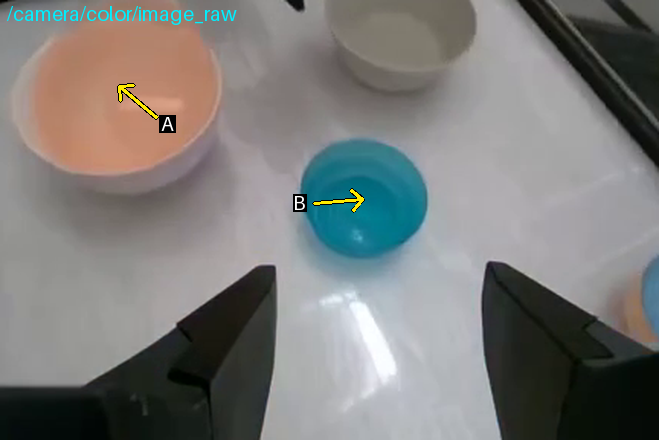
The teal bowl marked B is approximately 12.3 centimeters in width.
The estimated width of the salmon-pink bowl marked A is 18.6 centimeters.
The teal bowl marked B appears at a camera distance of 51.6 centimeters.
